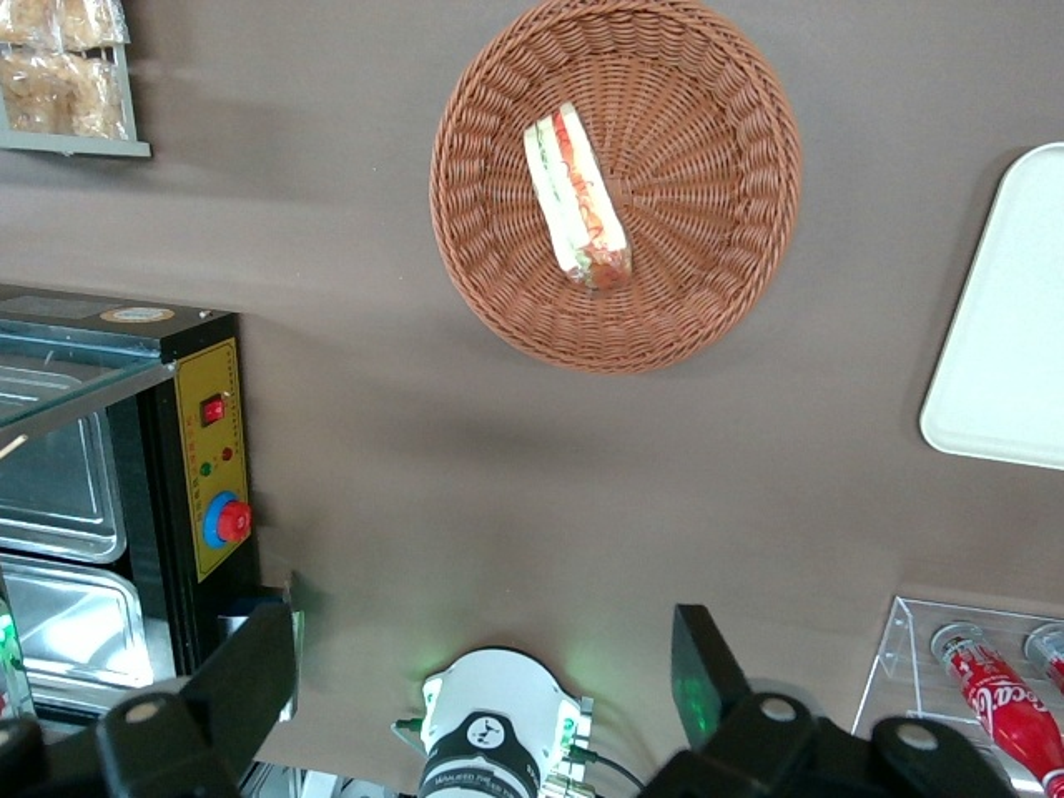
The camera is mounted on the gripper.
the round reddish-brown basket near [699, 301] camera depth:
0.556 m.
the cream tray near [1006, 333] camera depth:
0.555 m.
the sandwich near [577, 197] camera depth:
0.477 m.
